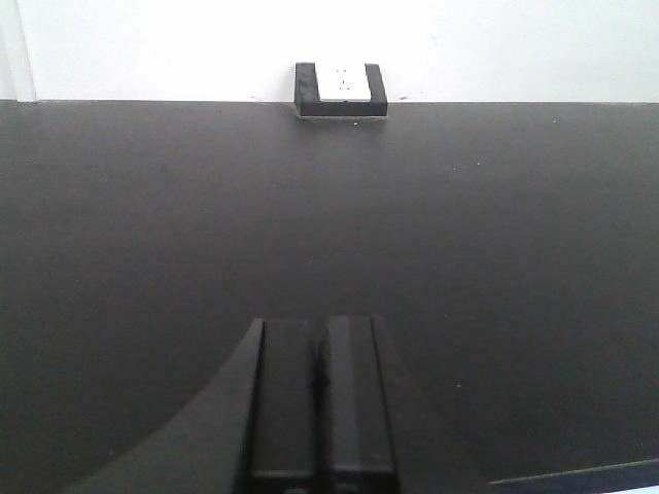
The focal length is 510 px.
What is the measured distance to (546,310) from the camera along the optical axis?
40.0 cm

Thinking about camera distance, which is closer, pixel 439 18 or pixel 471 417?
pixel 471 417

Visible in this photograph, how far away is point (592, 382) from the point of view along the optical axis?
33.4cm

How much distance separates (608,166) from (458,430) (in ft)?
1.771

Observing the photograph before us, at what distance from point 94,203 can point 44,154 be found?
0.541 feet

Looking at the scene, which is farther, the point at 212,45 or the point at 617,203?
the point at 212,45

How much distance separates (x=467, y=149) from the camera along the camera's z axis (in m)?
0.722

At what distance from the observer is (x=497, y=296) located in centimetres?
41.3

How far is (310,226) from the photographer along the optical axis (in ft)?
1.640

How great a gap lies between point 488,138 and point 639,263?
345 mm

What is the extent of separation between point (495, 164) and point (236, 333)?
46.1 cm

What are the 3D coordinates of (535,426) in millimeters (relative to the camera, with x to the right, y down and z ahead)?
(127, 117, 300)

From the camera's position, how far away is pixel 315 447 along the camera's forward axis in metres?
0.082

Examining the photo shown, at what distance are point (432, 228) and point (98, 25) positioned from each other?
616 mm

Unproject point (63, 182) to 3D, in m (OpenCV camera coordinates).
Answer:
(-0.279, -0.048, 0.562)

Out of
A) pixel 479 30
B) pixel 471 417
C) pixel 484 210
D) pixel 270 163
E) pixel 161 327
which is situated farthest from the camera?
pixel 479 30

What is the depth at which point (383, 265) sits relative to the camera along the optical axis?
44.6 cm

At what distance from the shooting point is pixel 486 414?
307 millimetres

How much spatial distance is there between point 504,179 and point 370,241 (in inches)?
9.64

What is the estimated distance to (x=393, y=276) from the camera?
16.95 inches

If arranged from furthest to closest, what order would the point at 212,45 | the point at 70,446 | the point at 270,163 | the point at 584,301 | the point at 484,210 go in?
the point at 212,45
the point at 270,163
the point at 484,210
the point at 584,301
the point at 70,446

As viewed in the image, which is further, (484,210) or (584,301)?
(484,210)

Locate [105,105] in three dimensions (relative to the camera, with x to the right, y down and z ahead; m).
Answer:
(-0.338, -0.193, 0.814)
